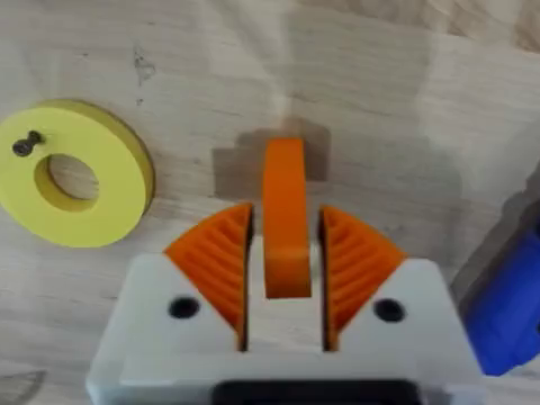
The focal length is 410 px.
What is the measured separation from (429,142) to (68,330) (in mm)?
286

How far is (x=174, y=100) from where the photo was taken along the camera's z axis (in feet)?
0.734

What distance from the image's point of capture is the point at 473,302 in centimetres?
28.4

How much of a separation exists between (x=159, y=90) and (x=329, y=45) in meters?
0.093

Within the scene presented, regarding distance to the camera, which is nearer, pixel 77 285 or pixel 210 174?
pixel 210 174

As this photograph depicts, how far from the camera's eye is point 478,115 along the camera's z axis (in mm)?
222

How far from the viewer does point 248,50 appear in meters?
0.210

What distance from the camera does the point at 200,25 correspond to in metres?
0.205

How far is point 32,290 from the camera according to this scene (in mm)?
294

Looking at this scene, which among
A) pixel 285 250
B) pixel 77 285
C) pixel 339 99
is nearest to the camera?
pixel 285 250

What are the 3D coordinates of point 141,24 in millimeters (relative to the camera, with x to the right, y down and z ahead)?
(-65, -90, 206)

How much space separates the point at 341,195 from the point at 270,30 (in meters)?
0.102

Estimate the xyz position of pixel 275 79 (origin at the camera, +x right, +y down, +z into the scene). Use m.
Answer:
(0.003, -0.065, 0.216)

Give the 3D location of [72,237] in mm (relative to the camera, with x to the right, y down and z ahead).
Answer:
(-120, 21, 252)

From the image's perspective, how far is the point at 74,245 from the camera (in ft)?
0.834

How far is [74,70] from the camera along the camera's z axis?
21.8cm

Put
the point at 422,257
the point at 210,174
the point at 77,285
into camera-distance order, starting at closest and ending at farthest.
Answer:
the point at 210,174 → the point at 422,257 → the point at 77,285

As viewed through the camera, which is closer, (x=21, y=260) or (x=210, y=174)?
(x=210, y=174)

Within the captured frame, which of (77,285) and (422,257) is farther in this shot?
(77,285)

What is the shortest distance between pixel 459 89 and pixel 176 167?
0.163 meters

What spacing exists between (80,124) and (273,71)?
0.345 ft

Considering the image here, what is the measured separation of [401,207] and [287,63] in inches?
4.36

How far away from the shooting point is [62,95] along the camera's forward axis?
0.225m
